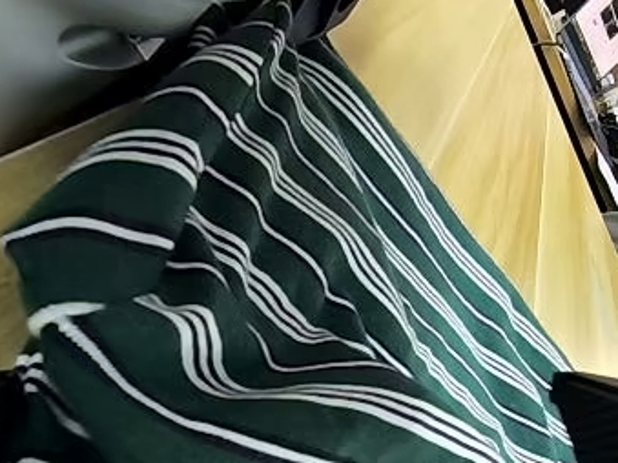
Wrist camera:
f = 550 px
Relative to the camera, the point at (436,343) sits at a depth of 22 cm.
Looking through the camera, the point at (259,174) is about 15 cm away.
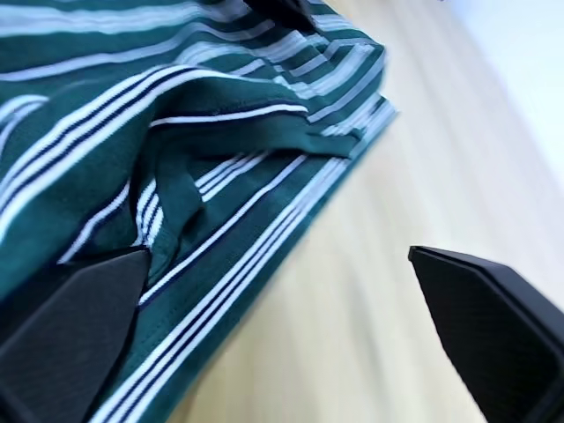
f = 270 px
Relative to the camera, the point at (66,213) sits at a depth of 8 cm.
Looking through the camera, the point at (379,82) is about 23 cm away.
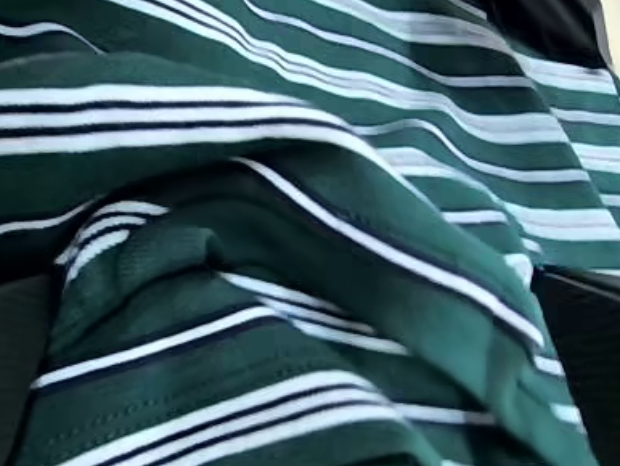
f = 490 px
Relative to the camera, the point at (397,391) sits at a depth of 11 cm.
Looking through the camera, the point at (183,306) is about 9 cm away.
